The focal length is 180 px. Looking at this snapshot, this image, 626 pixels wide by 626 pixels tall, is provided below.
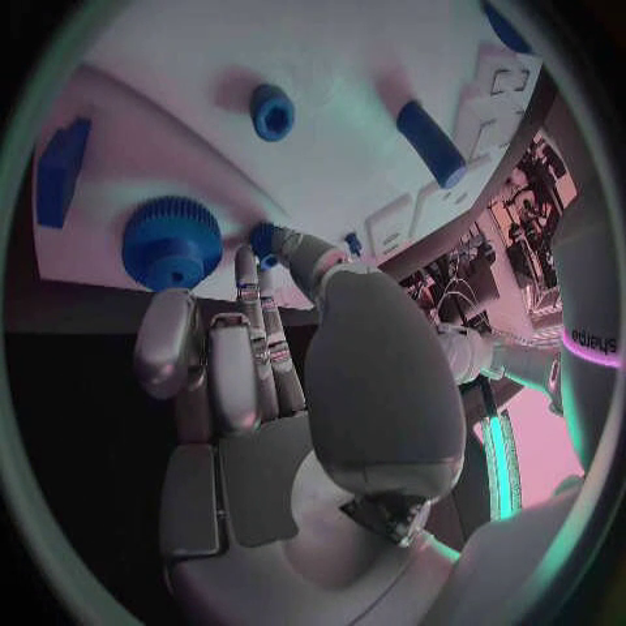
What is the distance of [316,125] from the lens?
0.203ft

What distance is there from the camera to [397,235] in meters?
0.210

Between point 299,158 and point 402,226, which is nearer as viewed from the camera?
point 299,158

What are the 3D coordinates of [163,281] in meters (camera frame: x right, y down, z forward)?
(-0.085, -0.015, 0.083)

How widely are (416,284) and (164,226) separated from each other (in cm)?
171.2

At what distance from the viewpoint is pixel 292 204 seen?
0.104 meters

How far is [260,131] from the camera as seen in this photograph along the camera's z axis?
4.1 centimetres

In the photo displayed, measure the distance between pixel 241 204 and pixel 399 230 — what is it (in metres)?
0.195

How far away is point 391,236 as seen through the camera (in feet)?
0.681

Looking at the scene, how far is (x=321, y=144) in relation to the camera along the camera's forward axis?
72 millimetres

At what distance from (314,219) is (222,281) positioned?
93mm

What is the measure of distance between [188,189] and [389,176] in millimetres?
134

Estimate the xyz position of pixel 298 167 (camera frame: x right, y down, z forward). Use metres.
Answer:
(-0.005, -0.061, 0.080)

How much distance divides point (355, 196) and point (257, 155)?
0.084 m

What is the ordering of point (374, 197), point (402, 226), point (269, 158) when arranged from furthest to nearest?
point (402, 226) > point (374, 197) > point (269, 158)

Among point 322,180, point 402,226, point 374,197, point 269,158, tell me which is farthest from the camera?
point 402,226

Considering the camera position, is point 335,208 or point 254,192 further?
point 335,208

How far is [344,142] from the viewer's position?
75 mm

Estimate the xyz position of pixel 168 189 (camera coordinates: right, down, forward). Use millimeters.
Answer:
(-67, -48, 61)

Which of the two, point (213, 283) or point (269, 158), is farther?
point (213, 283)

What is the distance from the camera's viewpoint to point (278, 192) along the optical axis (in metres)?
0.089

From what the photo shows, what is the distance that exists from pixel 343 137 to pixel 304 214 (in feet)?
0.178

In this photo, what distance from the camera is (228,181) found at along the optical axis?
0.253ft
